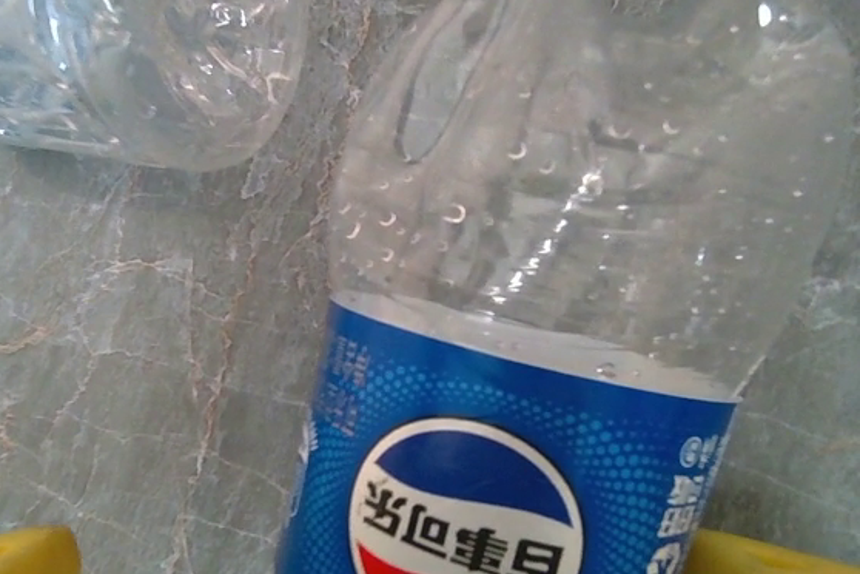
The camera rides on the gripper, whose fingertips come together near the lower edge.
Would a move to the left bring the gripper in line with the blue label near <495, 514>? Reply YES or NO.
NO.
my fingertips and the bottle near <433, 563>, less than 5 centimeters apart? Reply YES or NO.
YES.
